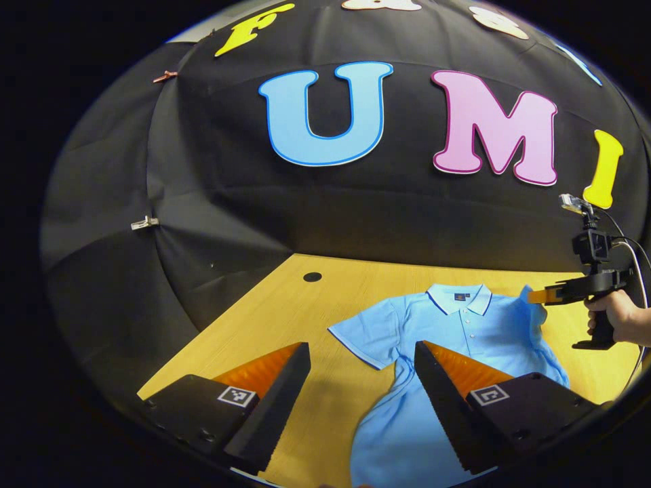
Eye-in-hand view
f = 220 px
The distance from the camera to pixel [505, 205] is 394 mm.
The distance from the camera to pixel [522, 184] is 344 mm.
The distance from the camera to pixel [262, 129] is 489 mm.
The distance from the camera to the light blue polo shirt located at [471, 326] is 347 mm.
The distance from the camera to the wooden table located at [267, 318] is 450 mm.
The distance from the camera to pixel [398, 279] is 544 mm.
